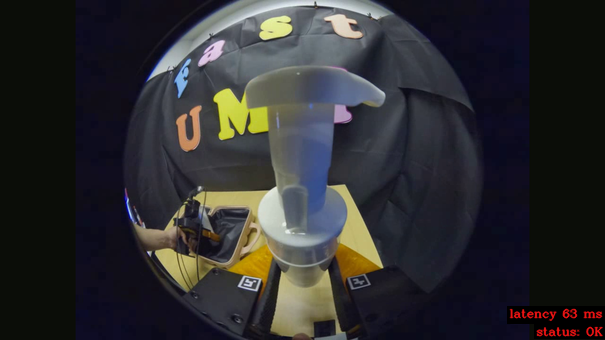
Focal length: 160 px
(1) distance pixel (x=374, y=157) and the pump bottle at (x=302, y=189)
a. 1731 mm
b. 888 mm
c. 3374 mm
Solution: b
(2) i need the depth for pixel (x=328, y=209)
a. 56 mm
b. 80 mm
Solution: b
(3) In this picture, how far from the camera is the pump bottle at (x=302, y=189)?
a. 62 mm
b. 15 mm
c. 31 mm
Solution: a
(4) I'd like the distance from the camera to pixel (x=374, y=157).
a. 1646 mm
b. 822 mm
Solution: b
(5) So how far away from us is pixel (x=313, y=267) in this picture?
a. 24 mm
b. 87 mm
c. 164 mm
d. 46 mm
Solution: b
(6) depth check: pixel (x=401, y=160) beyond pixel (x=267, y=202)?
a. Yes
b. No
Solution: a
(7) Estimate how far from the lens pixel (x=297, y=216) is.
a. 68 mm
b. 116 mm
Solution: a
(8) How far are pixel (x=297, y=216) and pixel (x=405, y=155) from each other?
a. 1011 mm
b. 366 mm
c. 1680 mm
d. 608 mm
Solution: a
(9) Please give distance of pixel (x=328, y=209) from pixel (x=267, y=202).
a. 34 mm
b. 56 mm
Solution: a
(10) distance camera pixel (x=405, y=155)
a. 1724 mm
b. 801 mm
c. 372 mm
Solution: b
